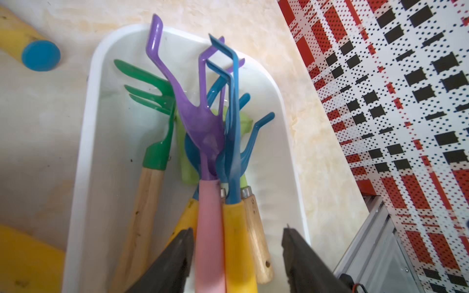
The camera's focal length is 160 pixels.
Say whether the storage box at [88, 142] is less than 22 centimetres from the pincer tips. Yep.
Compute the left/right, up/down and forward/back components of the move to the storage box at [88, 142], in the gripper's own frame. 8.0 centimetres left, 4.9 centimetres up, 1.8 centimetres forward.
